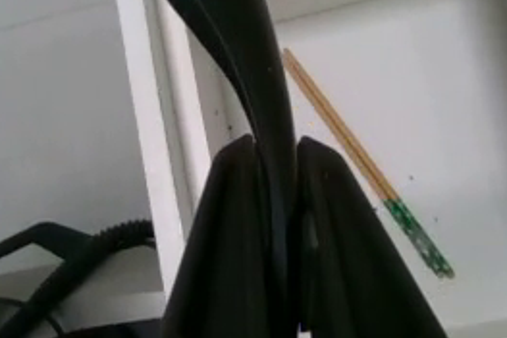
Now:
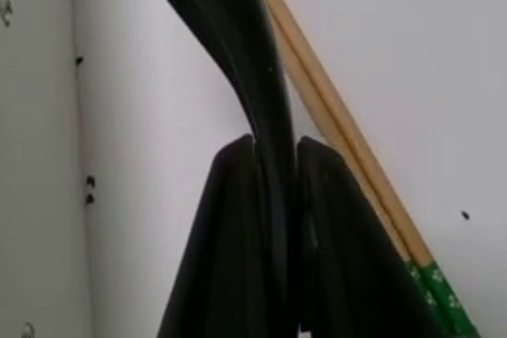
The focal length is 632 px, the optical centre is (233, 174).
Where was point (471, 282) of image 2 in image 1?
[416, 205]
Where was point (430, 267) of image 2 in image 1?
[397, 200]
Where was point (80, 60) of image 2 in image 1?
[230, 127]
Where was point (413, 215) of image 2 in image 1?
[388, 179]
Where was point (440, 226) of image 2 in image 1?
[400, 184]
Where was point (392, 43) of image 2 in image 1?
[371, 105]
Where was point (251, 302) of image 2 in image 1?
on the gripper
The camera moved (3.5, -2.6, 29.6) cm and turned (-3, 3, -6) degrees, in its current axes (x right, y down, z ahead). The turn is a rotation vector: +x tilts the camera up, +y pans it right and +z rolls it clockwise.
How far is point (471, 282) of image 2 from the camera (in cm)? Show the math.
Same point in image 1: (416, 205)
Lens distortion: small
Corrected for the turn = (416, 205) rotated by (3, -3, 6) degrees = (378, 189)
Shift in x = 378 − 471 = -93 px
Pixels from centre = 378 − 233 = 145 px
Depth = (focal length × move right − pixels from centre × move ahead) ÷ shift = (632 × 3.5 − 145 × 29.6) ÷ (-93) = (2212 − 4292) ÷ (-93) = -2080 ÷ (-93) = 22.4 cm
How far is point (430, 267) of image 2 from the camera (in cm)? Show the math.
Same point in image 1: (397, 200)
Lens distortion: small
Corrected for the turn = (397, 200) rotated by (3, -3, 6) degrees = (360, 182)
Shift in y = 182 − 267 = -85 px
Pixels from centre = 182 − 174 = 8 px
Depth = (focal length × move down − pixels from centre × move ahead) ÷ shift = (632 × (-2.6) − 8 × 29.6) ÷ (-85) = (-1643.2 − 236.8) ÷ (-85) = -1880 ÷ (-85) = 22.1 cm
